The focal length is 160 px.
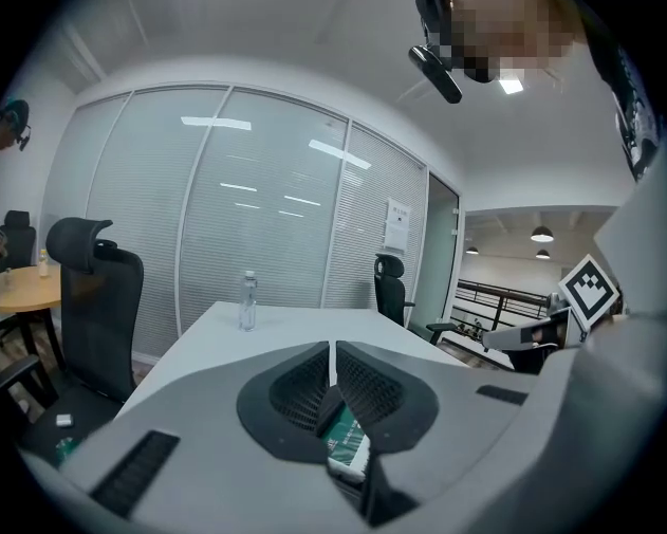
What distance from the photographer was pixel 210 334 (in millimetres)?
451

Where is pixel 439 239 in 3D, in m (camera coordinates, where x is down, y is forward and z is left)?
(-0.409, 2.129, -1.590)

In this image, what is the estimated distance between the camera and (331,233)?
1.215 m

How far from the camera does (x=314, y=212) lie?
1.152 m

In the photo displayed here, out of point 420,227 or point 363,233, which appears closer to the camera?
point 363,233

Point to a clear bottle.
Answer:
(247,300)

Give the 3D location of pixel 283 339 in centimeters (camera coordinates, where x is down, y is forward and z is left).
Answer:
(27.0, 54.3, 18.2)

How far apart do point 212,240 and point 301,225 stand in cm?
62.6

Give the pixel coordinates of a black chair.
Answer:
(95, 294)

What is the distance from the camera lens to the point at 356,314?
94.2cm

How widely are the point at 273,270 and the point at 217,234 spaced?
45.7cm

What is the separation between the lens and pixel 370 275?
1412 millimetres

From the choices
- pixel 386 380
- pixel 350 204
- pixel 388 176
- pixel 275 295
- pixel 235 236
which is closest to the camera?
pixel 386 380

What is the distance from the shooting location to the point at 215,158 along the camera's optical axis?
0.819 m

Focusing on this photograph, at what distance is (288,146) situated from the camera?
1.007 m

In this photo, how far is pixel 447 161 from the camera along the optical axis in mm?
1765

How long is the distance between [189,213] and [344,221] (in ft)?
3.721

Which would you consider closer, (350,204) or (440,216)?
(350,204)

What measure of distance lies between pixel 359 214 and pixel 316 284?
69.4 centimetres
